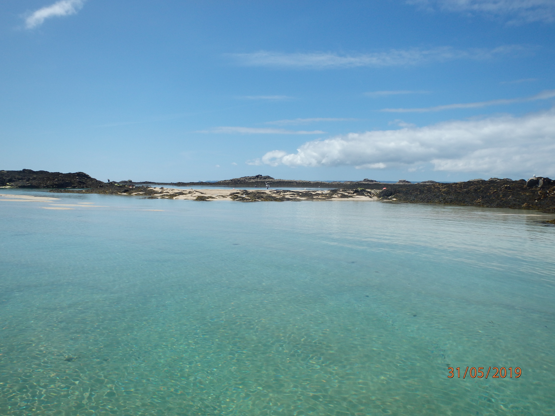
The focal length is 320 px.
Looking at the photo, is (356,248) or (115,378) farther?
(356,248)

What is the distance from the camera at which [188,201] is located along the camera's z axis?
36.0m

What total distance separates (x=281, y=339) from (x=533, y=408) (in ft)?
10.5

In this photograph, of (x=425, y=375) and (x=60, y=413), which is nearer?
(x=60, y=413)

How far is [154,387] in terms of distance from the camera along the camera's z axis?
384 cm

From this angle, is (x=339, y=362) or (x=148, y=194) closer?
(x=339, y=362)

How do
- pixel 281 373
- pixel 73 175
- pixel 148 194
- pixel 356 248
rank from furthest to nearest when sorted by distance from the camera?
pixel 73 175, pixel 148 194, pixel 356 248, pixel 281 373

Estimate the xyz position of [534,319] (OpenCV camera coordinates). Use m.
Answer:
(4.72, 2.05, 5.88)

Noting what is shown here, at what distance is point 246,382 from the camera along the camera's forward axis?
157 inches

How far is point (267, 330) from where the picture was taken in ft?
17.5

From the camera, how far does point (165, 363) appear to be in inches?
170

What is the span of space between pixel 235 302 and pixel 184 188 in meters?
65.4

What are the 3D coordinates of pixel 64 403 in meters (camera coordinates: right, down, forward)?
(-2.35, 2.17, 3.54)

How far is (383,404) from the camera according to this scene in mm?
3666

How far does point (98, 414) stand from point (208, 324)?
7.19ft

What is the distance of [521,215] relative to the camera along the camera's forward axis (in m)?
23.6

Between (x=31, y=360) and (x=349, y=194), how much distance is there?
42.9m

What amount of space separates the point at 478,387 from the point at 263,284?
15.3 ft

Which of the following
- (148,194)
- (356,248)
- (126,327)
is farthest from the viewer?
(148,194)

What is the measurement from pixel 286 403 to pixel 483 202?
34893 mm

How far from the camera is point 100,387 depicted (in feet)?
12.6

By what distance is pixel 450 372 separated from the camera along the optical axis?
4.30m

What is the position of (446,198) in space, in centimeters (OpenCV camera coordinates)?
(1866, -100, 3531)
